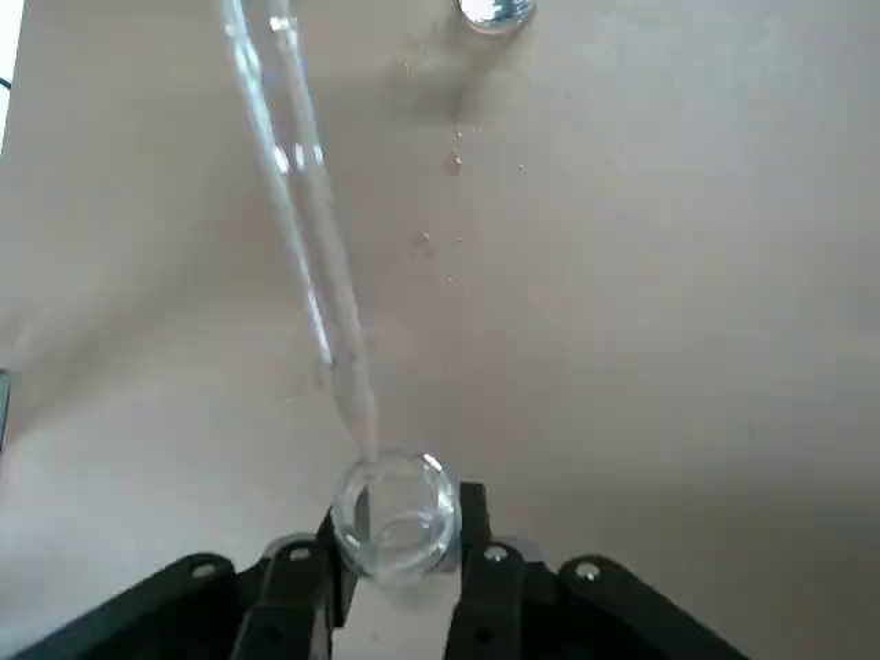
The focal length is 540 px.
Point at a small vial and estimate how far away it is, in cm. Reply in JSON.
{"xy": [395, 512], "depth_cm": 13.4}
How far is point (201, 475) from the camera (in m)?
0.36
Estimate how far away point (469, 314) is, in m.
0.34
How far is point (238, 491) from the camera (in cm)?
35.0
